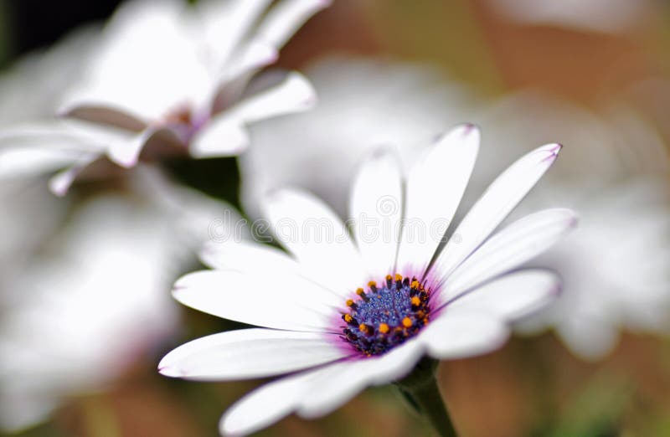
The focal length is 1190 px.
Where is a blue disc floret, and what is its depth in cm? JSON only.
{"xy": [385, 314], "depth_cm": 16.4}
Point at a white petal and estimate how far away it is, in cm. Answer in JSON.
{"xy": [316, 389], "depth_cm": 13.5}
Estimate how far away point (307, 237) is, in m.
0.174
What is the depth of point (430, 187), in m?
0.167
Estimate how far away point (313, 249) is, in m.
0.172
